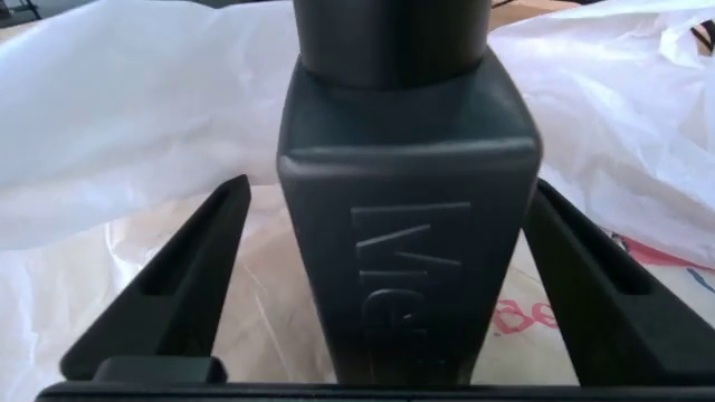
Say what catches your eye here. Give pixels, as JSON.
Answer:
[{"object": "bag", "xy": [133, 123]}, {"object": "bottle", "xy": [408, 201]}]

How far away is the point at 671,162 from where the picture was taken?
164mm

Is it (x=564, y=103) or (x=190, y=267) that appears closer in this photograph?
(x=190, y=267)

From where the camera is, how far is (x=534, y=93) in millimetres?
174

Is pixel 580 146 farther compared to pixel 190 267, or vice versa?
pixel 580 146

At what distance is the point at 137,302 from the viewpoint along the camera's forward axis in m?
0.075

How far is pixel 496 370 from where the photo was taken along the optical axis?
14.4cm

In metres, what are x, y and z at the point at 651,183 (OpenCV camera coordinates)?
(0.140, -0.008, 0.169)

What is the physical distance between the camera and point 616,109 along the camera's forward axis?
167mm

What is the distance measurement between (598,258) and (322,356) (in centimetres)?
9.9

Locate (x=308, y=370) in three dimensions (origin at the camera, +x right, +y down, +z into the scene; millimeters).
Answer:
(-18, 63, 135)

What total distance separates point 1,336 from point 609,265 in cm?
24.4

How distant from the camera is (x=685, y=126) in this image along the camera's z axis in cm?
16.0

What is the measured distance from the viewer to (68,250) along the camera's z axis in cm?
20.6

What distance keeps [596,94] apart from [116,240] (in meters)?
0.263

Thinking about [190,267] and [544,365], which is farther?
[544,365]

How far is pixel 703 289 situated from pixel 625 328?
126 millimetres

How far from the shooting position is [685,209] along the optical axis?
6.41 inches
